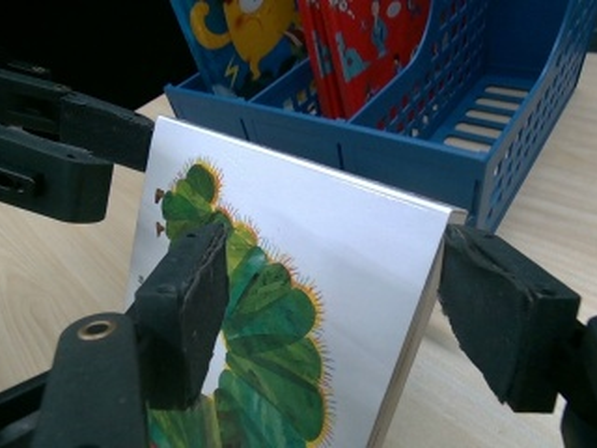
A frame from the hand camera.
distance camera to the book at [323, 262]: 10.2 centimetres
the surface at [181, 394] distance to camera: 6.5 centimetres
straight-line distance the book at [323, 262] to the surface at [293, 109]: 24.6 centimetres
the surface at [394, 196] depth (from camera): 9.2 centimetres
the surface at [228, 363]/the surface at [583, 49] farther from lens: The surface at [583, 49]
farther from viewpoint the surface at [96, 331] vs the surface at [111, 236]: The surface at [111, 236]
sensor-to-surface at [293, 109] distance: 32.6 centimetres
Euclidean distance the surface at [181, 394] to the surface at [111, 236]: 32.2 centimetres
